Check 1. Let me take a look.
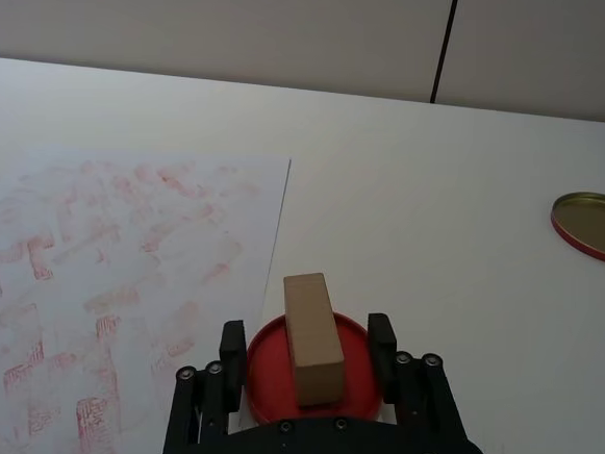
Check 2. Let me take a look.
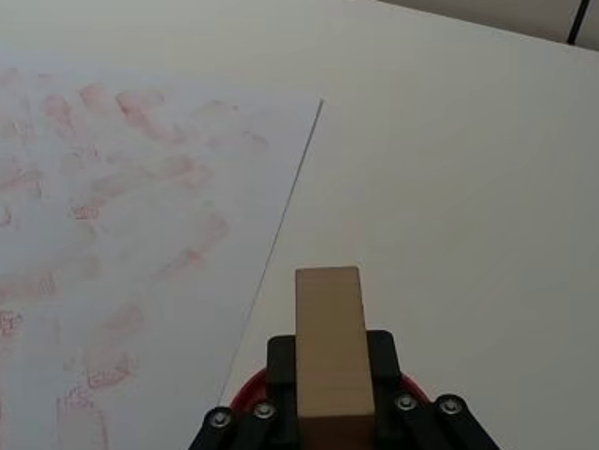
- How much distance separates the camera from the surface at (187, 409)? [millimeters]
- about 186 mm
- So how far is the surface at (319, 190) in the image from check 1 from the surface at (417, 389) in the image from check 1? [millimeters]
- about 172 mm
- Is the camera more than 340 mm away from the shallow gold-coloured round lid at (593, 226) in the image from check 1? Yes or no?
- no
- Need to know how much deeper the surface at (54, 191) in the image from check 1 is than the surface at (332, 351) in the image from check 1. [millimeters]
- about 130 mm
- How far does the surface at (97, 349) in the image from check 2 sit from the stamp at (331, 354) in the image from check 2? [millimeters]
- about 83 mm
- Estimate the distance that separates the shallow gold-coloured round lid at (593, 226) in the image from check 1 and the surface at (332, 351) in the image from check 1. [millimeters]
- about 208 mm
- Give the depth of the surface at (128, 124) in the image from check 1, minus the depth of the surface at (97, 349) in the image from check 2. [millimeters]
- 155 mm
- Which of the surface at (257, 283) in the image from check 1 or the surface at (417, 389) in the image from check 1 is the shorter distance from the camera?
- the surface at (417, 389) in the image from check 1
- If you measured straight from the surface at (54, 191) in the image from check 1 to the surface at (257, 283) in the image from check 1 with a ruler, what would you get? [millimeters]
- about 170 mm
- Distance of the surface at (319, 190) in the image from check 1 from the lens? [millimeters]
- about 289 mm
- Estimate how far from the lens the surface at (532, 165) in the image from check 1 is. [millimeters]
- about 315 mm
